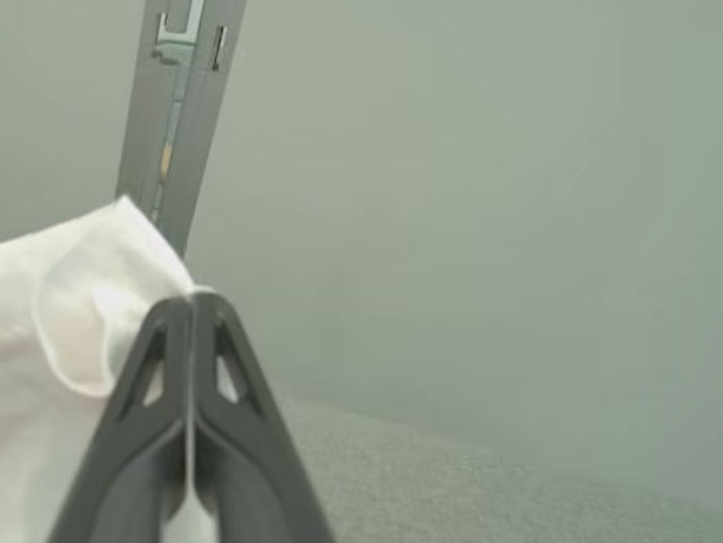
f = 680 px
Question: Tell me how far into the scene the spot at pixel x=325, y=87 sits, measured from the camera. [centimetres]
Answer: 56.9 centimetres

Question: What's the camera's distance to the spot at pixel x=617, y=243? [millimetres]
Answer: 665 millimetres

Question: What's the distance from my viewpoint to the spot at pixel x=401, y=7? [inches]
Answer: 21.6 inches

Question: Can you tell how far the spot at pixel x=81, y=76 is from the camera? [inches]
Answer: 20.9 inches

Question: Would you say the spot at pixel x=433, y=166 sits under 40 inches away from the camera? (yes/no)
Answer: yes

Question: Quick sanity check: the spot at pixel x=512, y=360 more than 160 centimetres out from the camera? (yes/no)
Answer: no

